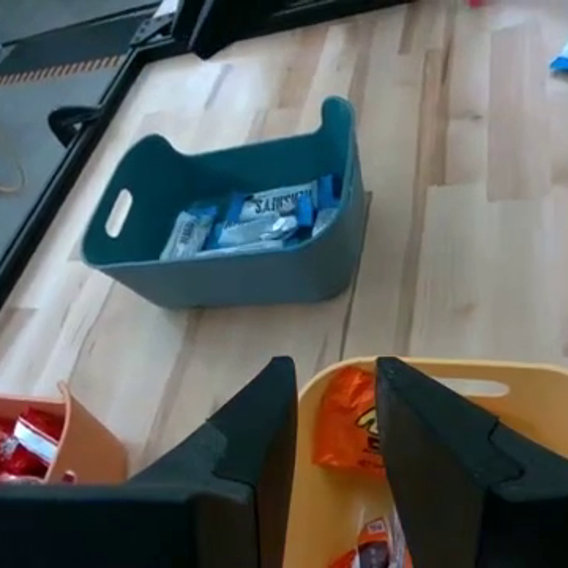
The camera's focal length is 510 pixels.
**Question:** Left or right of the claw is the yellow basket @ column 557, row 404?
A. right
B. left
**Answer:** A

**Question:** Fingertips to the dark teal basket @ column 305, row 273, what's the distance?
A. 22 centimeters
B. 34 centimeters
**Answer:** A

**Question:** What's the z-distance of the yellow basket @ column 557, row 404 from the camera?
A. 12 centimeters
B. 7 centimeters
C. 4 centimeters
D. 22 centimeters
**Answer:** D

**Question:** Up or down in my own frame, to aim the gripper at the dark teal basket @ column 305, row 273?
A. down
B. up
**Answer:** A

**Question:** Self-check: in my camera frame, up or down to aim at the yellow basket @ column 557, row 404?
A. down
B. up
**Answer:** A

